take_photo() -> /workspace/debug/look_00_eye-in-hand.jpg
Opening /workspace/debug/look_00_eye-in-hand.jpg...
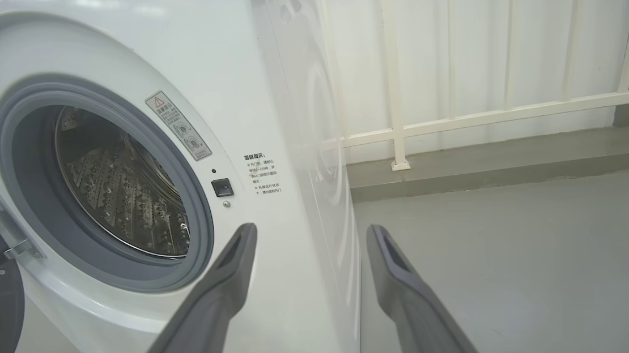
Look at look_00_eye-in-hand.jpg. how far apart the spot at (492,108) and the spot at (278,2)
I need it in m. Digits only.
1.124
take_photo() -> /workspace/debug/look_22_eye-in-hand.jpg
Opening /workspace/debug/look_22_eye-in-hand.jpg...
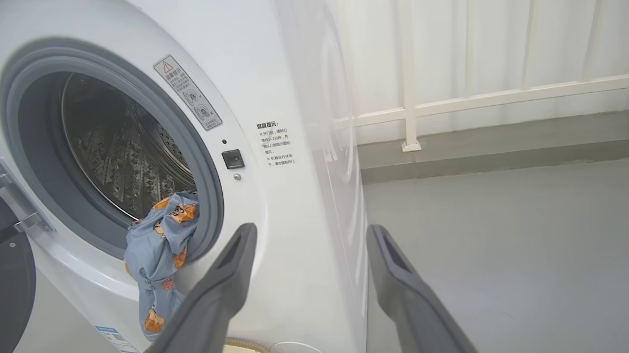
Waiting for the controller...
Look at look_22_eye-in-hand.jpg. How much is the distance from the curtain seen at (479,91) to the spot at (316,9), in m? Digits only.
0.999
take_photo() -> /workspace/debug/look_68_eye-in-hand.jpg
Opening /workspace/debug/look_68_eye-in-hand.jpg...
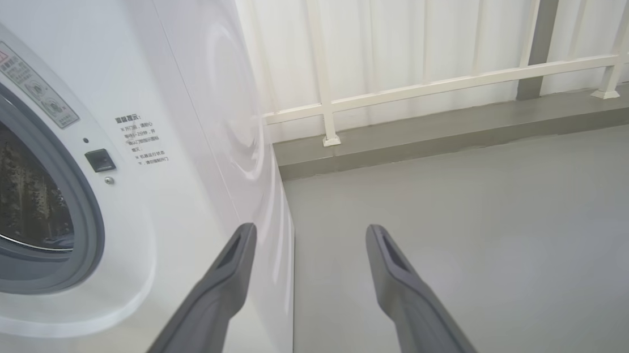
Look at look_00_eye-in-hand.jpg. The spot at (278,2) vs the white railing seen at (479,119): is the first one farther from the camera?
no
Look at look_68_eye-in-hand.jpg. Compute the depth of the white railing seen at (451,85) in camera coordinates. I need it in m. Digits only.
1.184
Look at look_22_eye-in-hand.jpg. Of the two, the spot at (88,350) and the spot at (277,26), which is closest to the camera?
spot at (277,26)
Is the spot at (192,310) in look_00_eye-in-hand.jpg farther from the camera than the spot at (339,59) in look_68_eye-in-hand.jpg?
no
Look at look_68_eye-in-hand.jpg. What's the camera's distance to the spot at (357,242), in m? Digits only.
0.772
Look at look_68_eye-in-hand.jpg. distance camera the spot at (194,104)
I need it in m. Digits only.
0.290
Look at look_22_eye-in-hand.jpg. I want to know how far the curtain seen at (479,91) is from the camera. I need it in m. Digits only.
1.128
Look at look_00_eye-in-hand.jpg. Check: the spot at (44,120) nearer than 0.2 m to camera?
no
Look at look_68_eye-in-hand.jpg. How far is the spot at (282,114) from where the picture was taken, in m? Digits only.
1.210
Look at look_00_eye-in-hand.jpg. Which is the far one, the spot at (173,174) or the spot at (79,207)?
spot at (79,207)
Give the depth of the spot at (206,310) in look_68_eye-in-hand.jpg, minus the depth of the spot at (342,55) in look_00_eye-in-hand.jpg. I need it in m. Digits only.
-1.093
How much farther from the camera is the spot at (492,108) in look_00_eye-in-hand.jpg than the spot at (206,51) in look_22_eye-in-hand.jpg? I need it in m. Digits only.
0.886
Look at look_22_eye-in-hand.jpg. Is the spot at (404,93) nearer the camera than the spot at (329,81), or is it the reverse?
spot at (329,81)
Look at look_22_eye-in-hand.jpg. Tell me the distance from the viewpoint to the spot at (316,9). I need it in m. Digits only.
0.367
